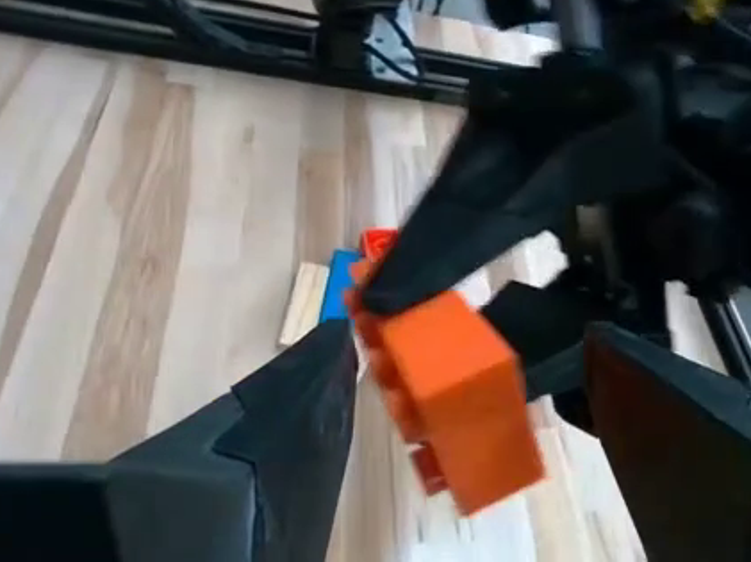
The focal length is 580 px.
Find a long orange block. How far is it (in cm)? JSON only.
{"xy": [441, 357], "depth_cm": 10.7}
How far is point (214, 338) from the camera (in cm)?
43.1
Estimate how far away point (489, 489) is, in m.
0.11
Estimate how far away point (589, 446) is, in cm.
45.9
